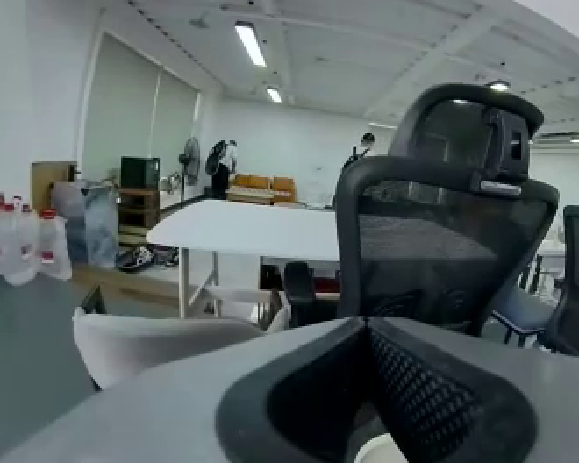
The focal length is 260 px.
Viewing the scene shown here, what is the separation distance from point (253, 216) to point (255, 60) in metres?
3.257

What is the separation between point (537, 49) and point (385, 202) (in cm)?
335.3

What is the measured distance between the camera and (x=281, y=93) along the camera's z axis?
15.564ft

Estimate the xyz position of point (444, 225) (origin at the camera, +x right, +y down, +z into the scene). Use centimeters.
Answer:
(28.7, -0.5, 44.0)

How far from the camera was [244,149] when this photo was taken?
519.9 cm

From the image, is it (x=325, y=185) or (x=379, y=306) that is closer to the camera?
(x=379, y=306)

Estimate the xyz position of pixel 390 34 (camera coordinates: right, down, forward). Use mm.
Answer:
(1057, -2284, 2385)

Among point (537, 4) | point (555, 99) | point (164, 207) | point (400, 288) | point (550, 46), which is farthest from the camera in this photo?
point (164, 207)

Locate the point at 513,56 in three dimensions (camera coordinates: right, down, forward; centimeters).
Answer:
(254.5, -205.0, 195.8)

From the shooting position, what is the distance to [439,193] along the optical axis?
0.403 m

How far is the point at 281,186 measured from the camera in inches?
209.04

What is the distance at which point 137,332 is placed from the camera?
1.115 ft

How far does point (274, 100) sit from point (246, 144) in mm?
1021

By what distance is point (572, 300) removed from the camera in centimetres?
65.8

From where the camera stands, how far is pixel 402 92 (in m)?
3.763

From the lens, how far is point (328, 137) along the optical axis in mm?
4941

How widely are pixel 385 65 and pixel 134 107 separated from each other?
3.812 meters

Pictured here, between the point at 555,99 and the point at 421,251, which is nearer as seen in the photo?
the point at 421,251

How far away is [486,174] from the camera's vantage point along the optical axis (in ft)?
1.133

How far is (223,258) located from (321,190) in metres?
4.075

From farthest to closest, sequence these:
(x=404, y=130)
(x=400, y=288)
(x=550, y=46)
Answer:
(x=550, y=46), (x=400, y=288), (x=404, y=130)

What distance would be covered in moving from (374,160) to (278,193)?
4909mm
